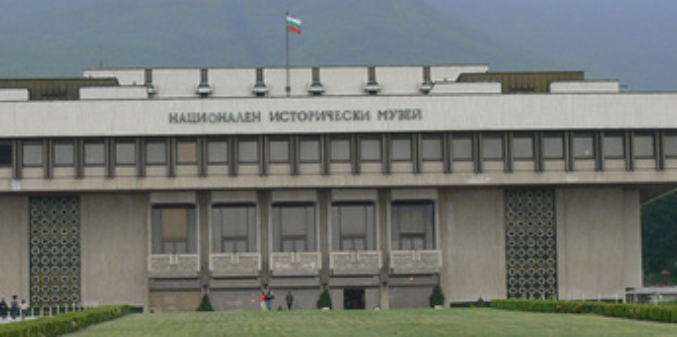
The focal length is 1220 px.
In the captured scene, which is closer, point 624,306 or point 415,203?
point 624,306

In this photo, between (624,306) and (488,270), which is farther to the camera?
(488,270)

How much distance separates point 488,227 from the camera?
75.6 meters

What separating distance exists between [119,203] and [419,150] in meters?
18.8

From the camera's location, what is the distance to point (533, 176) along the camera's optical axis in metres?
73.5

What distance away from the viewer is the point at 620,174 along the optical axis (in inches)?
2910

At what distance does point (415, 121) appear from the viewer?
7350cm

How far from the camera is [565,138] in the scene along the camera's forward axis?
74.1m

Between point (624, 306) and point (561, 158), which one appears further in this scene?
point (561, 158)

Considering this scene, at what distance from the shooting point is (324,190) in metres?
75.3

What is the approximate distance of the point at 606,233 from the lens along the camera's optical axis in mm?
75918

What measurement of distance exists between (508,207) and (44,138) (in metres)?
28.5

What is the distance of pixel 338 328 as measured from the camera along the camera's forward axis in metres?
43.2

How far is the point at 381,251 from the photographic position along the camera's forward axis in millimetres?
74536

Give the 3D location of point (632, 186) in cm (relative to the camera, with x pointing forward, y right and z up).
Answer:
(7655, 1833, -112)

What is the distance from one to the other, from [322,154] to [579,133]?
51.0ft

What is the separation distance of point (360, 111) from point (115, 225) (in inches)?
654

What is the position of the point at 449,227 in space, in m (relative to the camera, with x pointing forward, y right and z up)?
(75.31, 6.81, -3.66)

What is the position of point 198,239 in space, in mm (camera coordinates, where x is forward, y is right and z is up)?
(74400, -8580, -4350)

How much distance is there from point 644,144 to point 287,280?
76.2 feet

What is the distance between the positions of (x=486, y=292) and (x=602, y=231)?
8.24 meters
